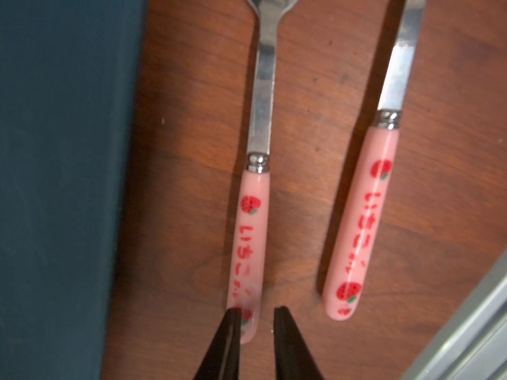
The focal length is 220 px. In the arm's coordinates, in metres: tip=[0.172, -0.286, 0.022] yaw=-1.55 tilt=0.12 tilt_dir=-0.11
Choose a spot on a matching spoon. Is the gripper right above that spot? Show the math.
Matching spoon: at (255, 223)
Going straight down, the gripper lands at: (259, 312)
Error right in the image ≈ -0.001 m
Error up in the image ≈ 0.039 m
Image right, in the arm's axes = (cos(yaw), sin(yaw)) = (cos(-1.55), sin(-1.55)) = (0.021, -1.000)
Image up, in the arm's axes = (-sin(yaw), cos(yaw)) = (1.000, 0.021)
Move = error right × image right + error up × image up = -0.001 × (0.021, -1.000) + 0.039 × (1.000, 0.021) = (0.039, 0.002) m
Target = tip + move = (0.172, -0.286) + (0.039, 0.002) = (0.211, -0.284) m
Distance to move = √(0.039² + 0.002²) = 0.039 m
Lined up (within 0.02 m)? 0.039 ≥ 0.02, so no
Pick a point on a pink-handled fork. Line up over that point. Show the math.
Pink-handled fork: at (250, 246)
Going straight down, the gripper lands at: (259, 312)
Error right in the image ≈ -0.003 m
Error up in the image ≈ 0.031 m
Image right, in the arm's axes = (cos(yaw), sin(yaw)) = (cos(-1.55), sin(-1.55)) = (0.021, -1.000)
Image up, in the arm's axes = (-sin(yaw), cos(yaw)) = (1.000, 0.021)
Move = error right × image right + error up × image up = -0.003 × (0.021, -1.000) + 0.031 × (1.000, 0.021) = (0.031, 0.004) m
Target = tip + move = (0.172, -0.286) + (0.031, 0.004) = (0.203, -0.282) m
Distance to move = √(0.031² + 0.004²) = 0.031 m
Already lined up (within 0.02 m)? 0.031 ≥ 0.02, so no
